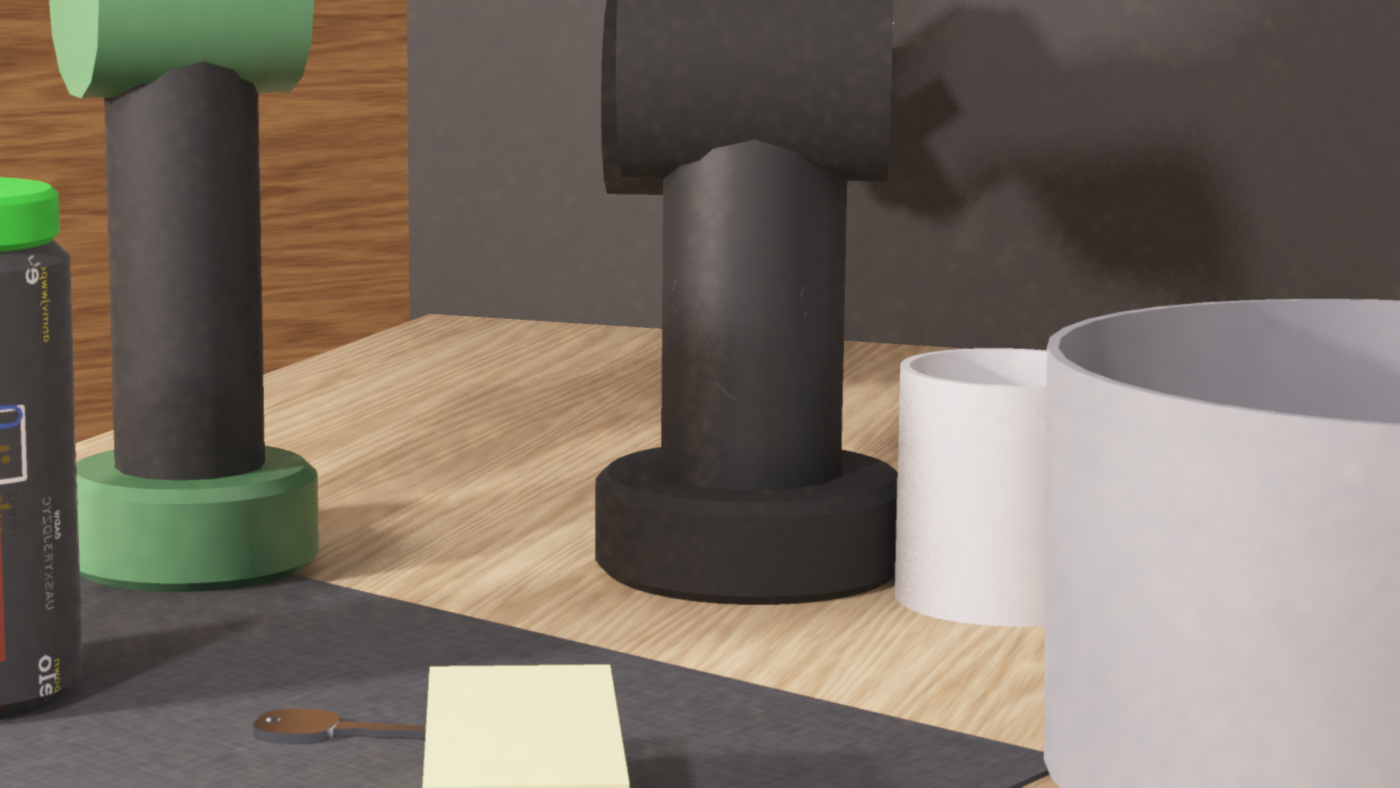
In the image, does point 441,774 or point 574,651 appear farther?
point 574,651

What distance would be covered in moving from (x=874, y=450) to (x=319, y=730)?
1.475ft

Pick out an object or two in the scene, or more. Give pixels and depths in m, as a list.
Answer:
- key [322,727]: 0.799 m

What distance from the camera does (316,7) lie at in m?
4.671

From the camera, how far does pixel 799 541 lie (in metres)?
0.947

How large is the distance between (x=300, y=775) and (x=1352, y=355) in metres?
0.336

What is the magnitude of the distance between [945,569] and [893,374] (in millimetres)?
450

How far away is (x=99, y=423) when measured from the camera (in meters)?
4.544

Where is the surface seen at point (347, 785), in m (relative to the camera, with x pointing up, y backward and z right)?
(-0.104, -0.760, -0.094)

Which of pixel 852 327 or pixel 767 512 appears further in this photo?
pixel 852 327

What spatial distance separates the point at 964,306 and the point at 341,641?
617 millimetres

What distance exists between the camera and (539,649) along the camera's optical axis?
89.1cm

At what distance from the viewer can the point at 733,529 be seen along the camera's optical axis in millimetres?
945

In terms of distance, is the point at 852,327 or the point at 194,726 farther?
the point at 852,327

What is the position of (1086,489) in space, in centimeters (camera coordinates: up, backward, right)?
(-2.4, -73.3, 9.9)

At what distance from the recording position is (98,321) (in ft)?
14.816

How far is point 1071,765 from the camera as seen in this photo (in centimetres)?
75.3

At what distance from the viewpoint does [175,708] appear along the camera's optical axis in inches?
32.52
